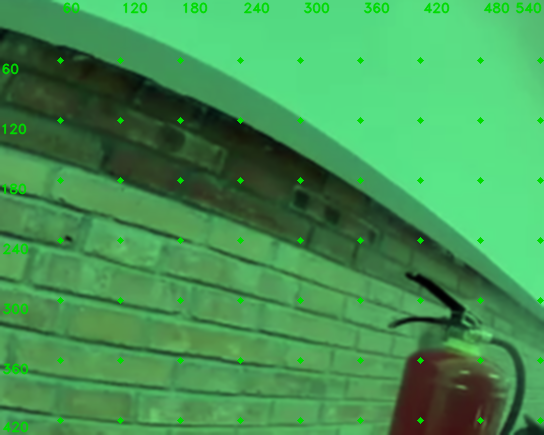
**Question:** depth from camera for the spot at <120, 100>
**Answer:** 51.0 cm

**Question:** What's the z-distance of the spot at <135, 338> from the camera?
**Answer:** 45.8 cm

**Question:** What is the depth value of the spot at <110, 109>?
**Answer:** 50.1 cm

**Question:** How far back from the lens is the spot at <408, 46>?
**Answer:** 60.5 cm

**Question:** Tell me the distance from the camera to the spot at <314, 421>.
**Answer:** 55.3 cm

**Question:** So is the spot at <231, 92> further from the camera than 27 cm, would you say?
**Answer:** Yes

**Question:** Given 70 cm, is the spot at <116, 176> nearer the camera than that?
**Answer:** Yes

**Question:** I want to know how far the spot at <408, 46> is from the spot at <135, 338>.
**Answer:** 72.9 cm

